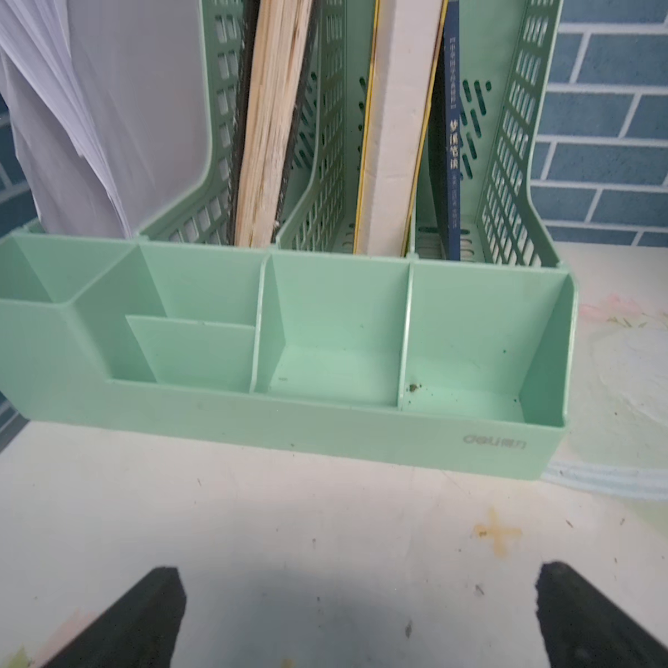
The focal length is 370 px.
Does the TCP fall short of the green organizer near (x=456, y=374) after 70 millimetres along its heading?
yep

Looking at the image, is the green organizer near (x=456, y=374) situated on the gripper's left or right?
right

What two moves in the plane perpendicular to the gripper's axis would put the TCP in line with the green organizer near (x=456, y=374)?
64 millimetres to the right and 31 millimetres down

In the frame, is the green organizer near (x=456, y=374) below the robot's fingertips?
nope

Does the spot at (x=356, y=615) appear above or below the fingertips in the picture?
below

